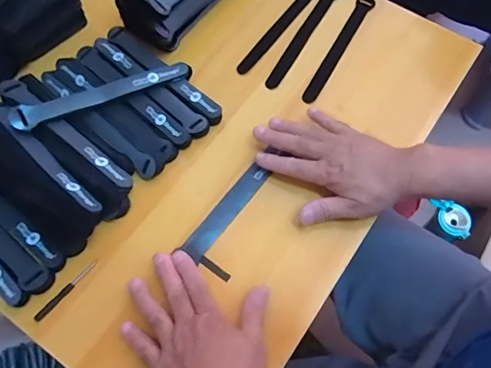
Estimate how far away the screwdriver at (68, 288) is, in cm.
43.3
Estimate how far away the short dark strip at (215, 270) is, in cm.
44.8
